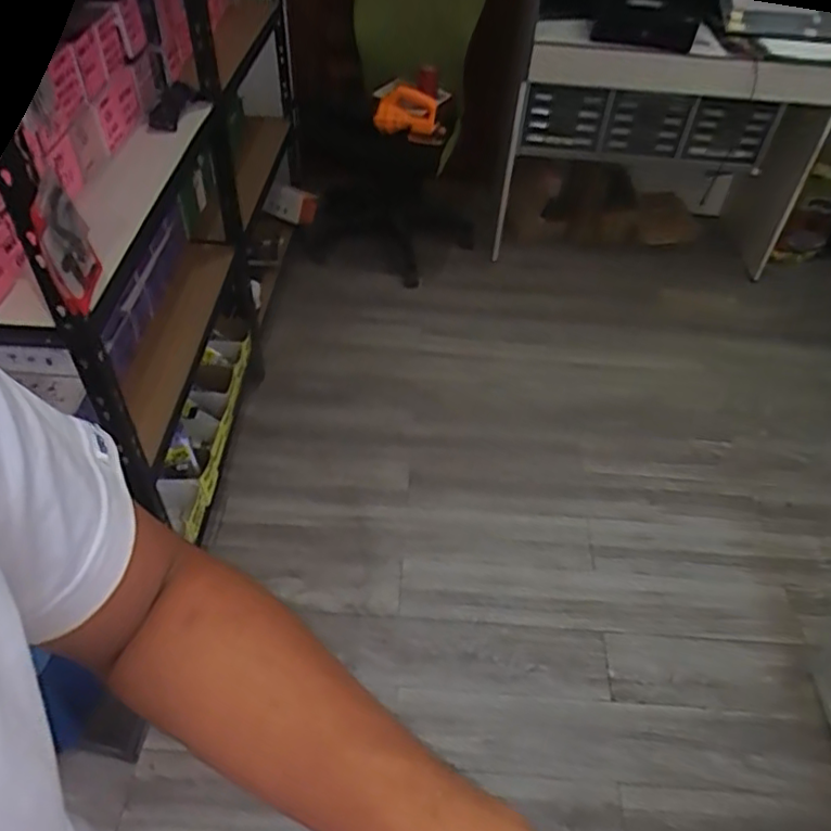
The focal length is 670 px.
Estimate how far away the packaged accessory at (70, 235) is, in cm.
78.7
